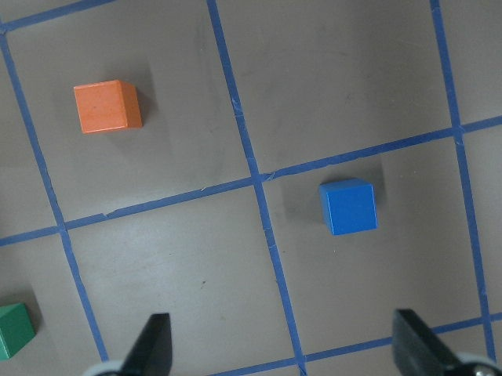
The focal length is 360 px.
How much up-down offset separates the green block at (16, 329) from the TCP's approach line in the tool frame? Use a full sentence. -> According to the wrist camera, the green block at (16, 329) sits relative to the claw's center line at 14.1 centimeters down.
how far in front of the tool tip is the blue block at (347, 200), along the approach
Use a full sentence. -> The approach depth from the fingertips to the blue block at (347, 200) is about 22.5 centimeters.
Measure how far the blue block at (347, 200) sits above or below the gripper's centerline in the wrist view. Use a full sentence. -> According to the wrist camera, the blue block at (347, 200) sits relative to the claw's center line at 2.5 centimeters up.
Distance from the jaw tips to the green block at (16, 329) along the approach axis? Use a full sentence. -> The approach depth from the fingertips to the green block at (16, 329) is about 27.2 centimeters.
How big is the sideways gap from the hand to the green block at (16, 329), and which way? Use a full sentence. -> The arm's lateral step to align the jaws with the green block at (16, 329) is 30.2 centimeters to the left.
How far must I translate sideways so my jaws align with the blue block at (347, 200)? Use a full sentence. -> Compared with the fingertips, the blue block at (347, 200) sits off to the side by 8.7 centimeters to the right.
